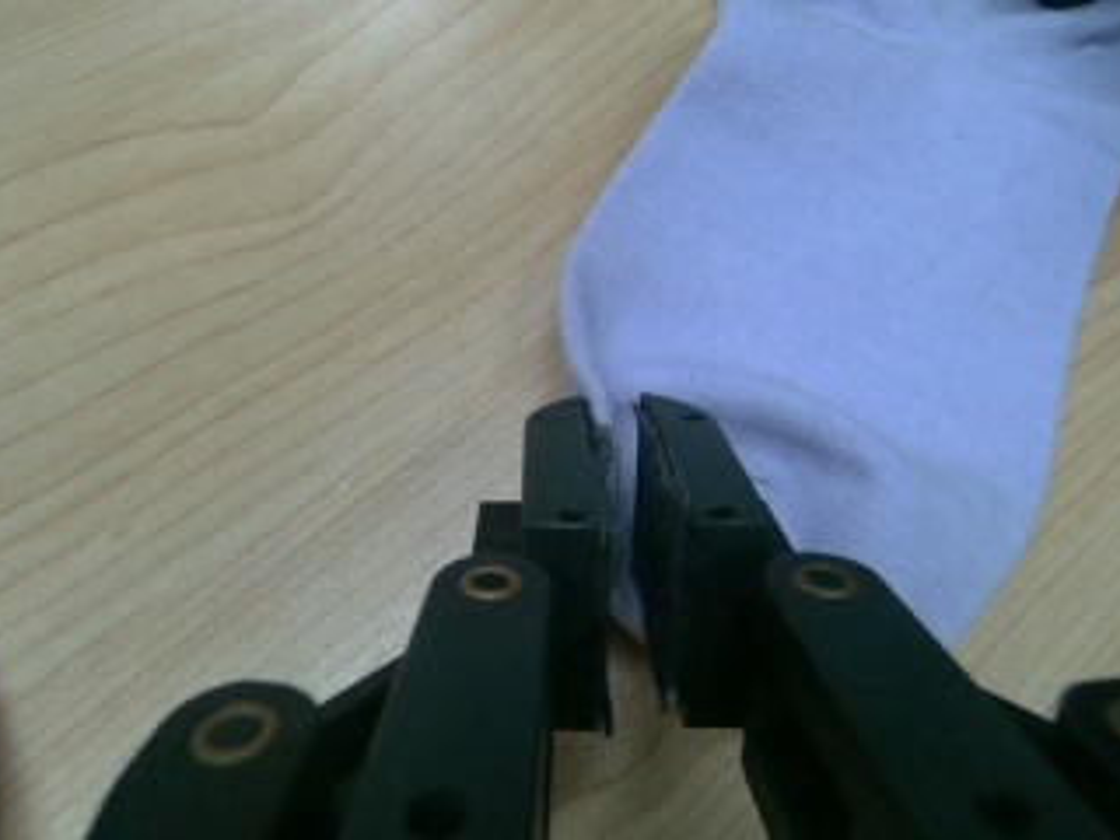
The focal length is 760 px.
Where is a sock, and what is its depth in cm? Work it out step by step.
Pixel: (838, 246)
Endpoints: (619, 168), (1076, 324)
Size in pixels = √((1076 - 619)² + (324 - 168)²) = 483 px
Actual size ≈ 7.8 cm
Distance = focal length · actual size / size in pixels = 760 · 7.8 / 483 = 12.3 cm
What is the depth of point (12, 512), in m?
0.109
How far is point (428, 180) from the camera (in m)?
0.139
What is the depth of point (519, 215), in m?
0.136
